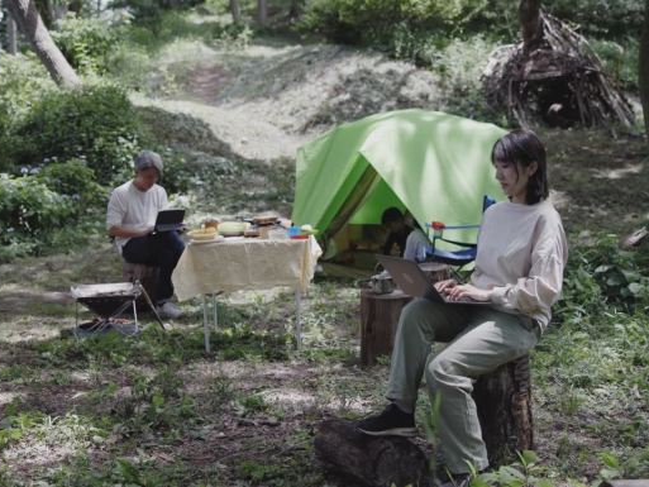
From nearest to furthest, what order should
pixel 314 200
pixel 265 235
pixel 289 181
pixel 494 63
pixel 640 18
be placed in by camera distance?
pixel 265 235 → pixel 314 200 → pixel 289 181 → pixel 494 63 → pixel 640 18

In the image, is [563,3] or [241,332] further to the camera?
[563,3]

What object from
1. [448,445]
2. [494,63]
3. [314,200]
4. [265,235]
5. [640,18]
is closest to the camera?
[448,445]

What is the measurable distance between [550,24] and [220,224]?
9.83 m

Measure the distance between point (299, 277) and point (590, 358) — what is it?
196cm

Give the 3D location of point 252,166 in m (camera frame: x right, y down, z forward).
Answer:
(-1.12, -1.20, 12.64)

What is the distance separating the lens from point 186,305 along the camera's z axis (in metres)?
7.13

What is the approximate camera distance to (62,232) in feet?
31.6

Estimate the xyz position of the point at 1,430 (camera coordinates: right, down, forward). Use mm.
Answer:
(-1605, 932, 4039)

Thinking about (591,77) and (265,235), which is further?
(591,77)

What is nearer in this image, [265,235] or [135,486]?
[135,486]

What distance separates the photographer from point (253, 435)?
4225 millimetres

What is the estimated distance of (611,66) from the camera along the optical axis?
1535 cm

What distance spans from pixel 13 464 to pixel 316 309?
3.38 meters

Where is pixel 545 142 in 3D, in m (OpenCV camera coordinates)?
(3.54, -1.62, 13.12)

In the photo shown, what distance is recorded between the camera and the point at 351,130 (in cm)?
781

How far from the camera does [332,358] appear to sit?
560cm

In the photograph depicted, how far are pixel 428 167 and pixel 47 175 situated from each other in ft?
18.2

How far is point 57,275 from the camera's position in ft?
27.2

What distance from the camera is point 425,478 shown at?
136 inches

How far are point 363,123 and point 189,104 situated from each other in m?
8.69

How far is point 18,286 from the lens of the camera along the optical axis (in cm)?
788

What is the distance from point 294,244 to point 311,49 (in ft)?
43.6
